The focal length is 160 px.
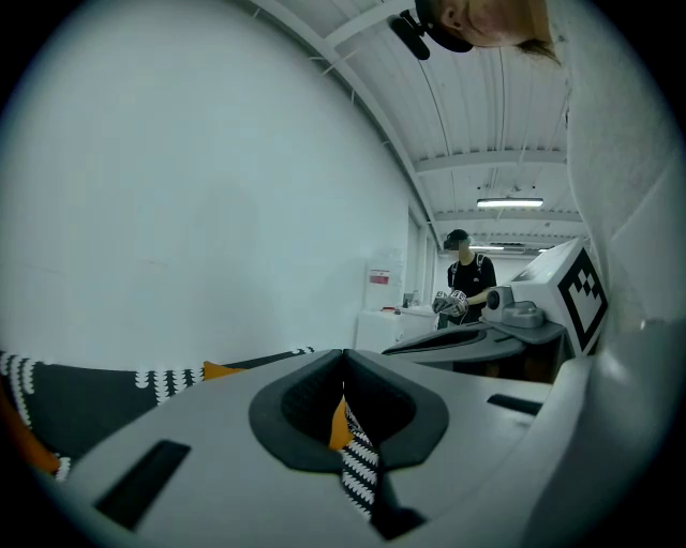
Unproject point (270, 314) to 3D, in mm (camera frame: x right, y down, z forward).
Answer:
(-387, 211, 777)

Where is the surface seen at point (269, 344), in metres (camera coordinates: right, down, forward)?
(-0.403, 0.375, 0.769)

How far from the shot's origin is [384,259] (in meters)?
1.34

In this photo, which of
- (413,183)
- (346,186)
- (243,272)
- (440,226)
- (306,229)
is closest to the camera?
(243,272)

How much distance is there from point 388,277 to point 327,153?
3.500 ft

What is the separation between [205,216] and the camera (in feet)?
1.68

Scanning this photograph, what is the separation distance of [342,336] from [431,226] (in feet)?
14.77

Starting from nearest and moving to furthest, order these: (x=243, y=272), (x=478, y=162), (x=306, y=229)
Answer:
(x=243, y=272) → (x=306, y=229) → (x=478, y=162)

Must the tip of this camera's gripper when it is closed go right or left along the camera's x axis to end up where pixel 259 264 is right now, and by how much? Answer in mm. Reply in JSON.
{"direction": "left", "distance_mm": 423}

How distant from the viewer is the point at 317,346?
1.05 meters

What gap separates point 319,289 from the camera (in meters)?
1.05

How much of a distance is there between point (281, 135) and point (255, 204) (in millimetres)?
470

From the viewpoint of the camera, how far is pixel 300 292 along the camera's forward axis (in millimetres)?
930

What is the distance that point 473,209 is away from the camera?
322.0 centimetres

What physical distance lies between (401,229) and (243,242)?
2.18 meters

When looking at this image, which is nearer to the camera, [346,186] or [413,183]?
[346,186]

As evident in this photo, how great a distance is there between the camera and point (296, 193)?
86.0 cm

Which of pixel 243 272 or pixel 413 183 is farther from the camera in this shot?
pixel 413 183

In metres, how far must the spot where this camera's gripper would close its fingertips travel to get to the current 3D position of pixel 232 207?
0.78

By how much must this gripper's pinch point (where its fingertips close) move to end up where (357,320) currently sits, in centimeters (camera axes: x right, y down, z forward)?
(9.8, 38.3, 134.5)

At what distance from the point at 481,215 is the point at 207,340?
5080 mm

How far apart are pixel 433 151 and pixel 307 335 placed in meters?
2.85

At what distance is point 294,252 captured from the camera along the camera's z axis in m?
0.88

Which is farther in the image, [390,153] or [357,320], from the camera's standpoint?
[390,153]

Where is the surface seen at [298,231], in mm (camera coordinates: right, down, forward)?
(-273, -241, 897)

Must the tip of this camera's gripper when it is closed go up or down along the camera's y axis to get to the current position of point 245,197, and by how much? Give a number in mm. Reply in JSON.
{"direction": "up", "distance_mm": 406}

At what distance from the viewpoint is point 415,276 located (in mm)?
3937
